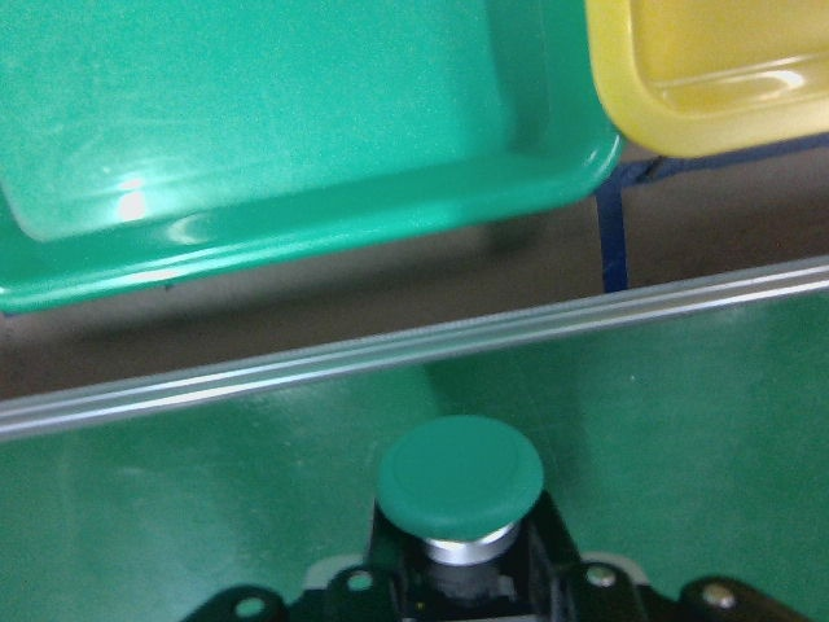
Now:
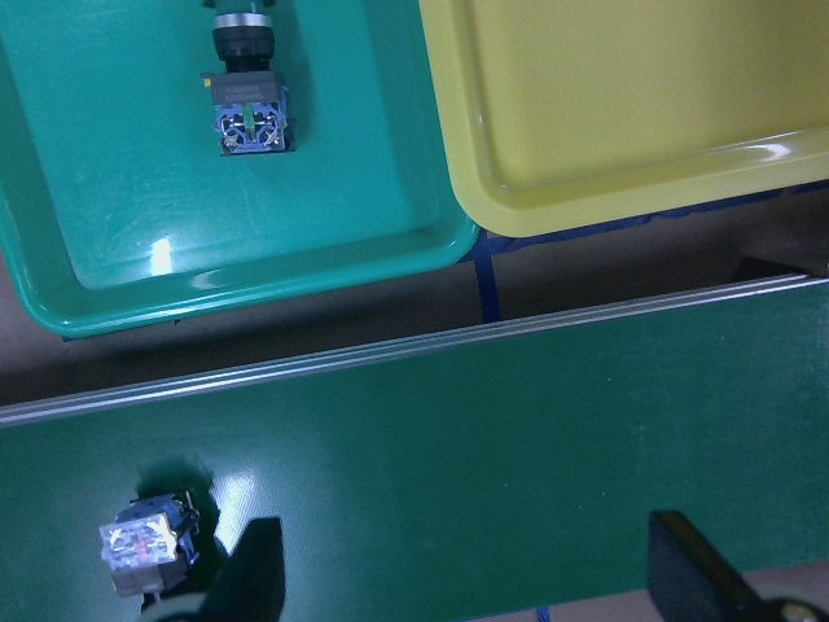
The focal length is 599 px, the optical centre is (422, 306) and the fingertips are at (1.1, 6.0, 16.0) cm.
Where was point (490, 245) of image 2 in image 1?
[621, 174]
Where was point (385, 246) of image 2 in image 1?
[477, 173]
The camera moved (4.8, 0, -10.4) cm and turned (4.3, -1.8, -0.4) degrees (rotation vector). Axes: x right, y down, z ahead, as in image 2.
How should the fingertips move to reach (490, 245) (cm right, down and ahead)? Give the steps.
In image 1: (621, 174)
Lens distortion: small
Corrected for the turn = (621, 174) rotated by (-4.3, 1.8, 0.4) degrees = (640, 221)
Parallax in x = 640 - 490 = 150 px
Pixels from centre = 640 - 422 = 218 px
Depth = (focal length * move right - pixels from centre * move ahead) / parallax = (599 * 4.8 - 218 * (-10.4)) / 150 = (2875.2 - (-2267.2)) / 150 = 5142.4 / 150 = 34.3 cm
Right of the camera = (x - centre x) * depth / focal length = (490 - 422) * 34.3 / 599 = 3.9 cm
Down from the camera = (y - centre y) * depth / focal length = (245 - 306) * 34.3 / 599 = -3.5 cm
From the fingertips = (right, down, depth) - fingertips = (3.9, -3.5, 34.3) - (1.1, 6.0, 16.0) = (2.8, -9.5, 18.3) cm
Would the fingertips close on that exact spot? no
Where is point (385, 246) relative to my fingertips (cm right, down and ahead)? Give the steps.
In image 1: (477, 173)
Lens distortion: small
Corrected for the turn = (477, 173) rotated by (-4.3, 1.8, 0.4) degrees = (496, 220)
Parallax in x = 496 - 385 = 111 px
Pixels from centre = 496 - 422 = 74 px
Depth = (focal length * move right - pixels from centre * move ahead) / parallax = (599 * 4.8 - 74 * (-10.4)) / 111 = (2875.2 - (-769.6)) / 111 = 3644.8 / 111 = 32.8 cm
Right of the camera = (x - centre x) * depth / focal length = (385 - 422) * 32.8 / 599 = -2.0 cm
Down from the camera = (y - centre y) * depth / focal length = (246 - 306) * 32.8 / 599 = -3.3 cm
From the fingertips = (right, down, depth) - fingertips = (-2.0, -3.3, 32.8) - (1.1, 6.0, 16.0) = (-3.1, -9.3, 16.8) cm
Would the fingertips close on that exact spot? no
